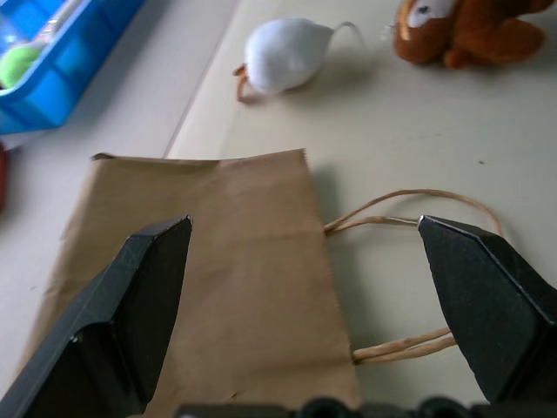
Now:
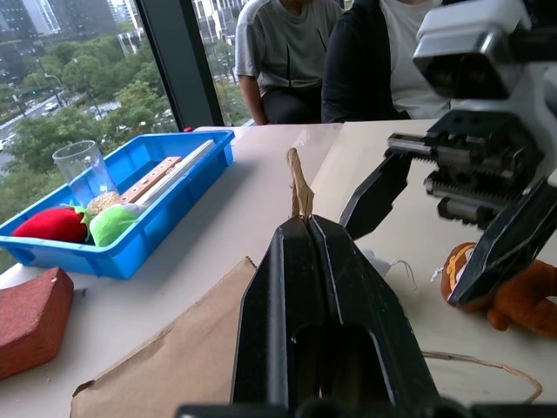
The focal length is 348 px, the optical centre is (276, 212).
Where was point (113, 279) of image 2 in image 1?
[45, 130]
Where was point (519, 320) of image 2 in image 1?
[478, 51]
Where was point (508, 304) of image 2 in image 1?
[467, 34]
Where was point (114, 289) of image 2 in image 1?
[48, 139]
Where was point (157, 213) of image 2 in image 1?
[69, 44]
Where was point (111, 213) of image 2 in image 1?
[15, 55]
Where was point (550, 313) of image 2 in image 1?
[515, 32]
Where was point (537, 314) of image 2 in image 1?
[499, 37]
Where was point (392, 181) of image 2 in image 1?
out of view
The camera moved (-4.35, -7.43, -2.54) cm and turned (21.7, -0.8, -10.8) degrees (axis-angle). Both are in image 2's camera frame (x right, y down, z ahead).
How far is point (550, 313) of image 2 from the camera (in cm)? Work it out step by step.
Same point in image 1: (515, 32)
Lens distortion: too large to triangulate
Depth ~ 25.8 cm
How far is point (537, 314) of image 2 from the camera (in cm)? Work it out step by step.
Same point in image 1: (499, 37)
Lens distortion: too large to triangulate
Depth ~ 26.0 cm
